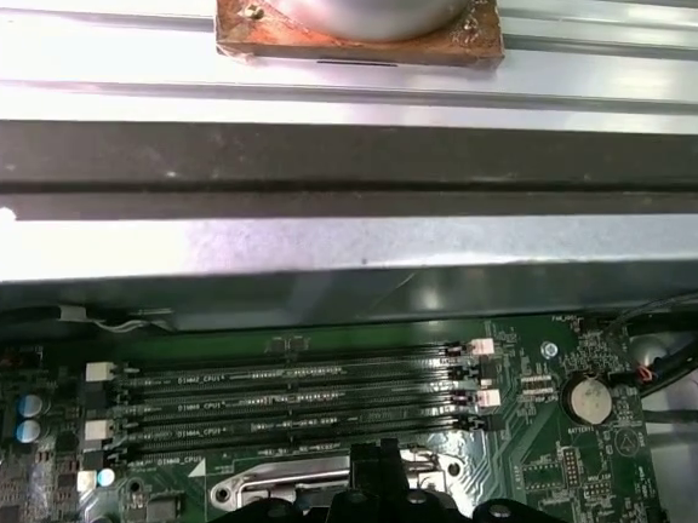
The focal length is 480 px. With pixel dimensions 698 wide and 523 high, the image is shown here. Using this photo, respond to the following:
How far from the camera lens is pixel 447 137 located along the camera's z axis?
0.203ft

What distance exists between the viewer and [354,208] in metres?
0.06

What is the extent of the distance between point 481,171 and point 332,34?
221mm

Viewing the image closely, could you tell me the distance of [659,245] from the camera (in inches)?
2.59

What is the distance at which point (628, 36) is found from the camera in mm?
298

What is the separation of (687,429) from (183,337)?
24.8 cm

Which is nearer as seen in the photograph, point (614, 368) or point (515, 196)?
point (515, 196)

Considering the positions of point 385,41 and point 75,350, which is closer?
point 75,350

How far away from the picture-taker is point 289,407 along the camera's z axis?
0.632ft

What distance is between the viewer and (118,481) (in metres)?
0.18

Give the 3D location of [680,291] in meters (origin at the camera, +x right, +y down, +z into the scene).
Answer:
(0.133, 0.012, 0.191)

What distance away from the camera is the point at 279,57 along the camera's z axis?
0.25m

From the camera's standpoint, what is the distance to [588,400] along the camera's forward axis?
0.690ft

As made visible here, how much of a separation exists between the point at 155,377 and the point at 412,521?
12.5 centimetres

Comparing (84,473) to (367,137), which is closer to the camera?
(367,137)

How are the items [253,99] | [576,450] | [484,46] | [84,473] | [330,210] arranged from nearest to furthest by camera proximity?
[330,210], [84,473], [576,450], [253,99], [484,46]

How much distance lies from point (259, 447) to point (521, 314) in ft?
0.41

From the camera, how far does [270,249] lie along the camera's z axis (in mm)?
56

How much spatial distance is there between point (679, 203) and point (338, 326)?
0.15 m

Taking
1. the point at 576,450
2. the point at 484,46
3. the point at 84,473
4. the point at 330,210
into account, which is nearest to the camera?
the point at 330,210

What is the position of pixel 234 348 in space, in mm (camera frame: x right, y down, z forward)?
(-47, 35, 195)

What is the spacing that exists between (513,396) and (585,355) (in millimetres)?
42

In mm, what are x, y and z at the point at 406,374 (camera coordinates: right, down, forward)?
(24, 48, 203)
